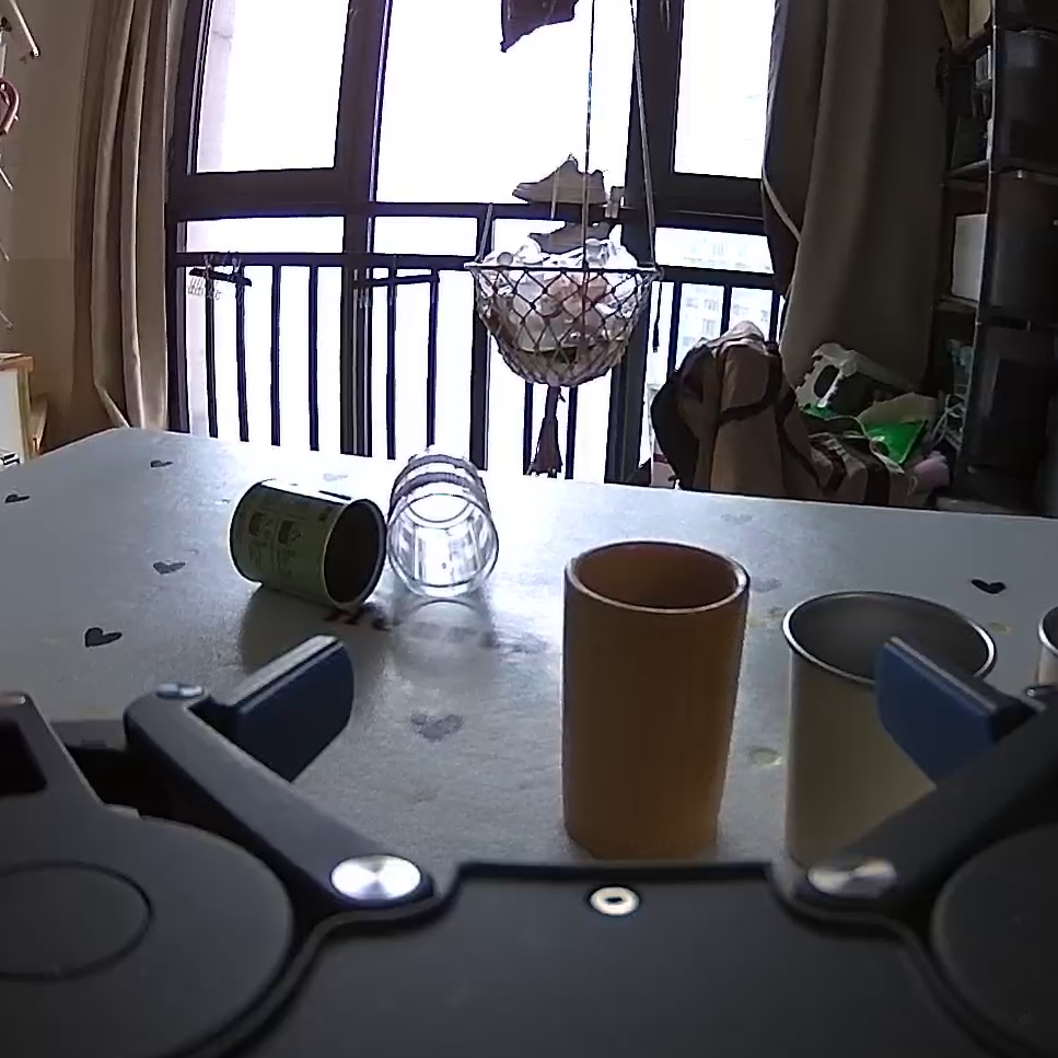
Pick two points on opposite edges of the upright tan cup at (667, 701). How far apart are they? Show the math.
Physical size ~ 6.7 cm
Opposite edges: (561, 698), (735, 703)
Size in pixels = sqrt((735 - 561)**2 + (703 - 698)**2) = 174 px
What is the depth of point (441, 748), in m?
0.374
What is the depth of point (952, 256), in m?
1.777
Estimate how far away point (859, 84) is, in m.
1.867
